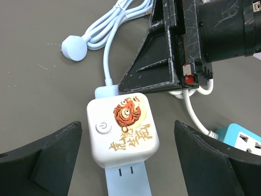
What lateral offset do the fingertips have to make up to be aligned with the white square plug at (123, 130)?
Around 0.3 centimeters to the left.
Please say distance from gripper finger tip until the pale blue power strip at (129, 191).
approx 7.5 centimeters
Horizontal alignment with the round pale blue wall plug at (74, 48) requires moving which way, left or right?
For the round pale blue wall plug at (74, 48), it's left.
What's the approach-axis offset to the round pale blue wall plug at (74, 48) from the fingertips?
About 14.2 centimeters, forward only.
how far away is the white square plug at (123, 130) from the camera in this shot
Around 13.8 centimeters.
